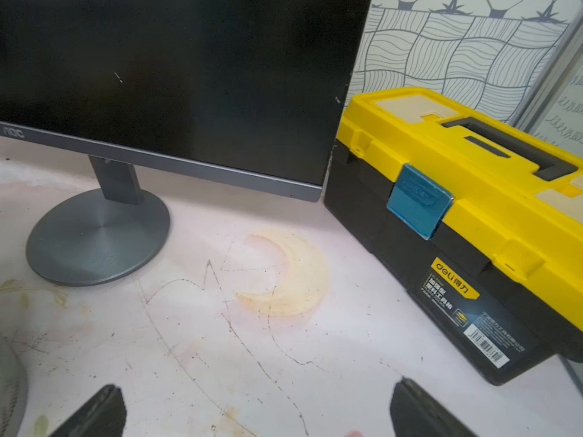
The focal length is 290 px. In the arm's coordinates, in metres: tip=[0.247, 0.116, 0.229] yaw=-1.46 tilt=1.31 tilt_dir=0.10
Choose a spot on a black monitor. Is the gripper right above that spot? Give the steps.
Black monitor: pixel (188, 77)
Spot straight below the gripper: below the picture
Gap right in the picture ≈ -0.055 m
Gap up in the picture ≈ 0.197 m
Picture right, in the arm's axes = (cos(yaw), sin(yaw)) = (cos(-1.46), sin(-1.46)) = (0.111, -0.994)
Picture up, in the arm's axes = (-sin(yaw), cos(yaw)) = (0.994, 0.111)
Move = gap right · picture right + gap up · picture up = -0.055 · (0.111, -0.994) + 0.197 · (0.994, 0.111) = (0.190, 0.077) m
Goal = tip + move = (0.247, 0.116) + (0.190, 0.077) = (0.437, 0.193) m
Distance to move = √(0.190² + 0.077²) = 0.205 m
Lined up (within 0.02 m)? 0.205 ≥ 0.02, so no
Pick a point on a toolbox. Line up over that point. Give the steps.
Toolbox: pixel (523, 243)
Spot straight below the gripper: below the picture
Gap right in the picture ≈ 0.231 m
Gap up in the picture ≈ 0.143 m
Picture right, in the arm's axes = (cos(yaw), sin(yaw)) = (cos(-1.46), sin(-1.46)) = (0.111, -0.994)
Picture up, in the arm's axes = (-sin(yaw), cos(yaw)) = (0.994, 0.111)
Move = gap right · picture right + gap up · picture up = 0.231 · (0.111, -0.994) + 0.143 · (0.994, 0.111) = (0.168, -0.214) m
Goal = tip + move = (0.247, 0.116) + (0.168, -0.214) = (0.415, -0.098) m
Distance to move = √(0.168² + (-0.214)²) = 0.272 m
Lined up before the move (within 0.02 m)? 0.272 ≥ 0.02, so no
